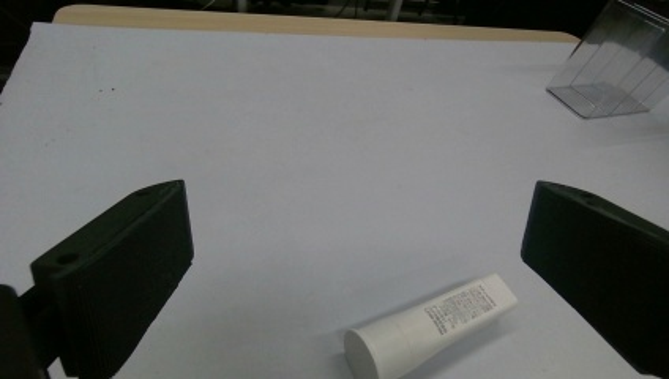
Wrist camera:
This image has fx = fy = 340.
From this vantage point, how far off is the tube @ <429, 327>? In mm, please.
~153 millimetres
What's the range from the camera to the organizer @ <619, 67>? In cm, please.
~35.5 centimetres
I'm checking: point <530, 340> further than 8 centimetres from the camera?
yes
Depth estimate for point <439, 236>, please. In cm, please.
~22.1 centimetres
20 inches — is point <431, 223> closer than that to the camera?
yes
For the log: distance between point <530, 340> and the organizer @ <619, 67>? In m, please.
~0.331 metres
